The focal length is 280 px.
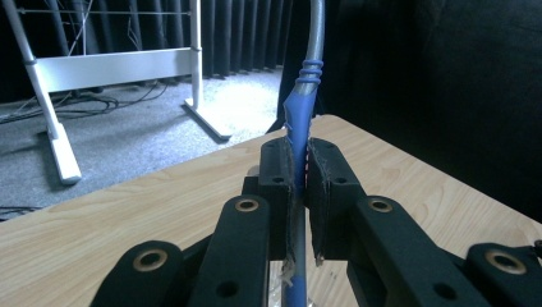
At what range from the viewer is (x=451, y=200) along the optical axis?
0.388 meters

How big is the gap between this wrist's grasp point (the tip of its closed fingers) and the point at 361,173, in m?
0.326

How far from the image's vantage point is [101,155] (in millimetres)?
1312

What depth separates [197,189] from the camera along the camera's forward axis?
342 millimetres

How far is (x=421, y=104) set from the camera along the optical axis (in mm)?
1190

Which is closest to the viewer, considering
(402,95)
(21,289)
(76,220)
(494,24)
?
(21,289)

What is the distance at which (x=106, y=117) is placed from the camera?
1.599 m

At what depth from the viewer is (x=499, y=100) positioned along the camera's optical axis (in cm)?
97.0

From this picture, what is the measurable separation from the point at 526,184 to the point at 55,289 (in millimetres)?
1300

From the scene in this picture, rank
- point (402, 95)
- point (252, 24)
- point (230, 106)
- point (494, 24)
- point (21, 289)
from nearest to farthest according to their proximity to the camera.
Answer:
point (21, 289)
point (494, 24)
point (402, 95)
point (230, 106)
point (252, 24)

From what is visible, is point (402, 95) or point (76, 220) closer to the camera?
point (76, 220)

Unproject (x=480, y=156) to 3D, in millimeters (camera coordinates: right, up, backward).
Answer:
(804, -11, -1060)

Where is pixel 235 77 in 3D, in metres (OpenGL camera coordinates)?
(-0.296, 0.641, -2.330)

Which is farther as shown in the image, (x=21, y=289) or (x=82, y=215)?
(x=82, y=215)

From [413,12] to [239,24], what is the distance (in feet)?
4.544

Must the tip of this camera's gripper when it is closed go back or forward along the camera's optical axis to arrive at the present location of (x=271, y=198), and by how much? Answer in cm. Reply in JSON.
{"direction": "back", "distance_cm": 3.4}

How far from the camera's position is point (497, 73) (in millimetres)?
955

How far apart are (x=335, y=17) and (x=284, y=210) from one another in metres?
1.464

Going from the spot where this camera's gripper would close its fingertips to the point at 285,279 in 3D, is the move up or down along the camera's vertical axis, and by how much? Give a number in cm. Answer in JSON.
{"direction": "down", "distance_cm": 3.4}

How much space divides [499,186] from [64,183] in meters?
1.699

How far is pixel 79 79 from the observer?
1279 mm

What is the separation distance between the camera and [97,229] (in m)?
0.277

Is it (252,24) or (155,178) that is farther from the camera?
(252,24)

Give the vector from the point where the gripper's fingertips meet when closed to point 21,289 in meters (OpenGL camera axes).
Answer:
(-0.211, -0.102, -0.109)

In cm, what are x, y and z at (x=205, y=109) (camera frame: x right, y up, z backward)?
(-41.8, 28.2, -176.0)

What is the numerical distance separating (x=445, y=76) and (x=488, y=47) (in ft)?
0.522

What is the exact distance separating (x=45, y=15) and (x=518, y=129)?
213.1 cm
